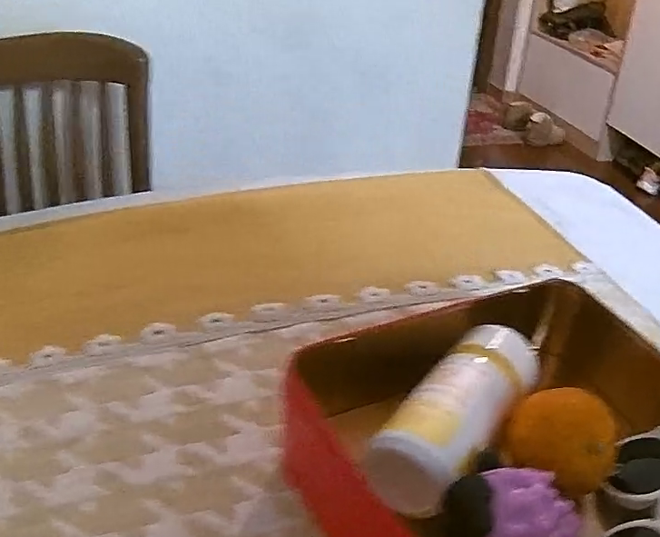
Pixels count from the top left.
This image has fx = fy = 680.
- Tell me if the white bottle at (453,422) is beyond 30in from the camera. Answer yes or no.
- No.
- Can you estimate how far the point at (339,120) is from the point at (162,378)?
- 40.6in.
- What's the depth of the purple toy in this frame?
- 9.6in.
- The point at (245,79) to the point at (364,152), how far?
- 12.0in.
